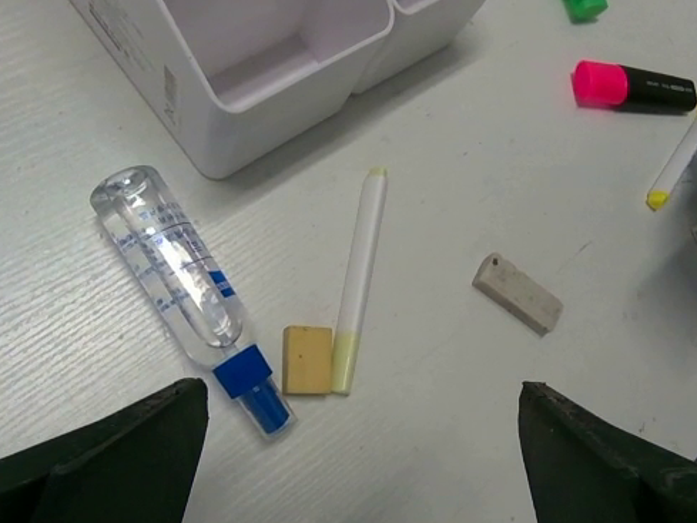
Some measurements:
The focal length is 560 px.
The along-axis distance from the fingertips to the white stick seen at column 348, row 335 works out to 10 centimeters.
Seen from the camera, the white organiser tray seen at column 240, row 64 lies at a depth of 29 centimeters.
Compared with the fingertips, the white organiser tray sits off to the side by 7 centimeters left.
